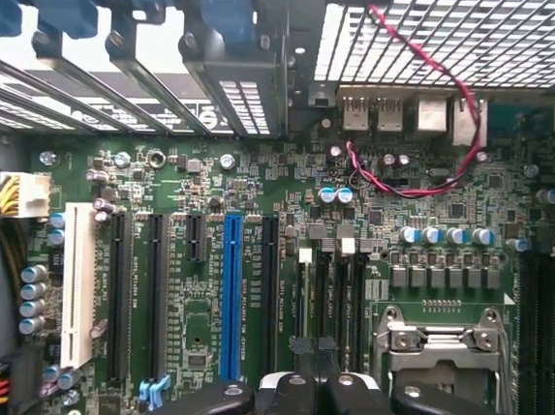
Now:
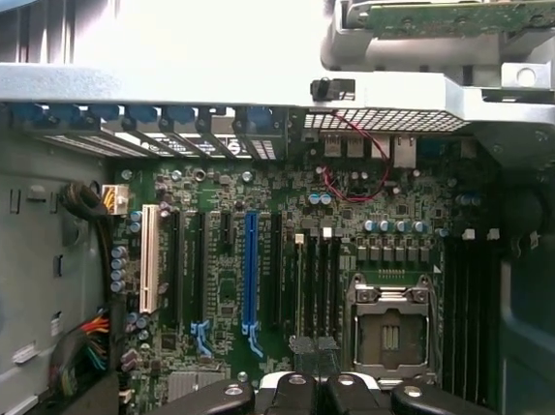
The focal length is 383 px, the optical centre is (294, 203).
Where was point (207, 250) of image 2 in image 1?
[168, 270]
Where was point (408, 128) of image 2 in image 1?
[480, 81]
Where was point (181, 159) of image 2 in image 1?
[130, 135]
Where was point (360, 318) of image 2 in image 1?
[397, 374]
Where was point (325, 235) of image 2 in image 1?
[345, 250]
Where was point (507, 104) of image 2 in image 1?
out of view
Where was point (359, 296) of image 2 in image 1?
[395, 341]
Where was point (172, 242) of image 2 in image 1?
[113, 259]
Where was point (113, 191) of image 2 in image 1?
[18, 181]
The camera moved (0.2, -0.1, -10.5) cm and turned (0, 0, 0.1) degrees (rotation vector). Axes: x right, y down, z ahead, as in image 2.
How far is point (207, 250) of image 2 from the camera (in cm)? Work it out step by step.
Same point in image 1: (168, 270)
Lens distortion: small
Without the rotation = (168, 270) rotated by (0, 0, -0.1) degrees = (168, 270)
Parallax in x = 168 - 207 = -39 px
Pixels from centre = 168 - 294 = -126 px
Depth = (focal length * move right - pixels from centre * move ahead) / parallax = (383 * 0.2 - (-126) * (-10.5)) / (-39) = (76.6 - 1323) / (-39) = -1246.4 / (-39) = 32.0 cm
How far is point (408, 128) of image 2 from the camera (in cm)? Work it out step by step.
Same point in image 1: (480, 81)
Lens distortion: small
Without the rotation = (480, 81) rotated by (0, 0, -0.1) degrees = (480, 81)
Parallax in x = 480 - 408 = 72 px
Pixels from centre = 480 - 294 = 186 px
Depth = (focal length * move right - pixels from centre * move ahead) / parallax = (383 * 0.2 - 186 * (-10.5)) / 72 = (76.6 - (-1953)) / 72 = 2029.6 / 72 = 28.2 cm
